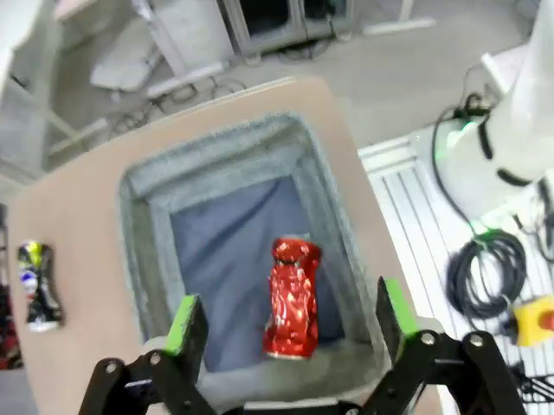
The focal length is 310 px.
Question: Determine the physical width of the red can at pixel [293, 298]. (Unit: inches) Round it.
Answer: 2 inches

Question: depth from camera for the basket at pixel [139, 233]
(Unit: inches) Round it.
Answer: 13 inches

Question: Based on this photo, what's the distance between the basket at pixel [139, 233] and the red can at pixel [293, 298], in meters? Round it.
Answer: 0.19 meters

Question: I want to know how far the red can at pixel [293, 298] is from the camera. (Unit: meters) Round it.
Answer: 0.30 meters

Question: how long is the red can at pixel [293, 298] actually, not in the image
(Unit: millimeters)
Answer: 120 millimeters

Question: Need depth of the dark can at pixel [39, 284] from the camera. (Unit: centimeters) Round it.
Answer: 34 centimeters

